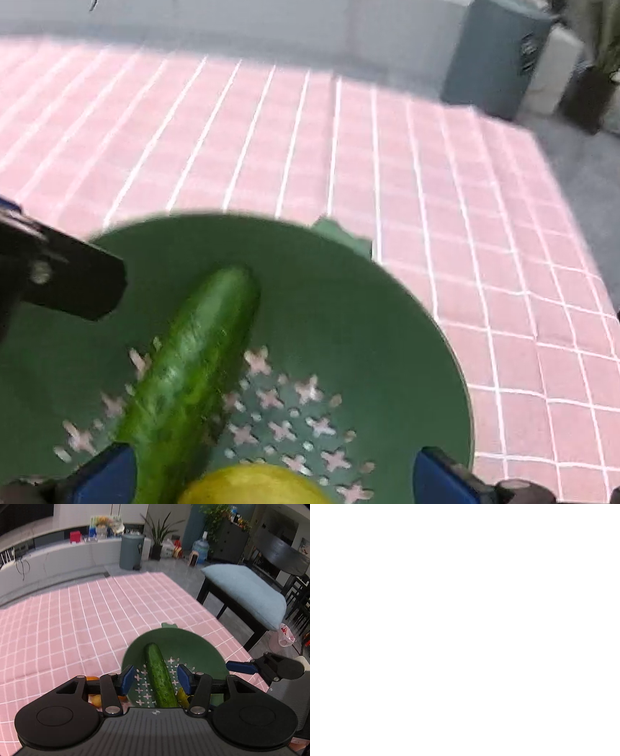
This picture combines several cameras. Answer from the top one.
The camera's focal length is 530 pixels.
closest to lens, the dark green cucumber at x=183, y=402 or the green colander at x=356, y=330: the dark green cucumber
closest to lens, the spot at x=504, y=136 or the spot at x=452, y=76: the spot at x=504, y=136
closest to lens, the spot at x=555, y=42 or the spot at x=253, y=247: the spot at x=253, y=247
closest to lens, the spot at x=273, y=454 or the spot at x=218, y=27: the spot at x=273, y=454
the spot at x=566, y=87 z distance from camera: 154cm
